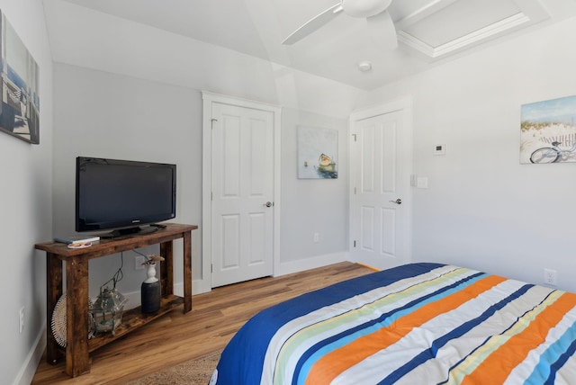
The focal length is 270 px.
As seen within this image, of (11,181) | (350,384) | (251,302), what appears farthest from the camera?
(251,302)

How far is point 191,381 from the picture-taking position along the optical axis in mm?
1552

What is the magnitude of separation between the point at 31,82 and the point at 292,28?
184 cm

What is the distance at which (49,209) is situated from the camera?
2.04 m

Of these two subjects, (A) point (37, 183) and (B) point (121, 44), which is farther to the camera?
(B) point (121, 44)

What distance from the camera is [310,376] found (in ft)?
2.58

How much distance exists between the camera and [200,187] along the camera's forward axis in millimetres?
2824

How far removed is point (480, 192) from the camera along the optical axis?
262 centimetres

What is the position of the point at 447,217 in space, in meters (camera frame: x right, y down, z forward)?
(1.73, 0.27, 2.87)

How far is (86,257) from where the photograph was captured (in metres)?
1.62

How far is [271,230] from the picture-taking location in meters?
3.33

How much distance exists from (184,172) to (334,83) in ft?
7.07

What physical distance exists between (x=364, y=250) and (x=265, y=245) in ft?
4.84

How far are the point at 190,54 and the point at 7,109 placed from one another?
5.15 feet

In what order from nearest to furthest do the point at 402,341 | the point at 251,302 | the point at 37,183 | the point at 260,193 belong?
the point at 402,341 → the point at 37,183 → the point at 251,302 → the point at 260,193

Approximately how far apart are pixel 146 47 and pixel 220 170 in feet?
4.26

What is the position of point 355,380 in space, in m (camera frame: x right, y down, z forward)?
(0.19, 0.52, 0.73)

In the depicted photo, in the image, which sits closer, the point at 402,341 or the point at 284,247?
the point at 402,341

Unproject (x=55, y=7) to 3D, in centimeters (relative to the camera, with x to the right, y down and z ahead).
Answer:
(-165, -131, 187)

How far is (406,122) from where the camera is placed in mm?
3215

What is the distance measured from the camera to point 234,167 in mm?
3047

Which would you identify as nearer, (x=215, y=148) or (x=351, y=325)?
(x=351, y=325)

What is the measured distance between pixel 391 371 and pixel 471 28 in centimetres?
286
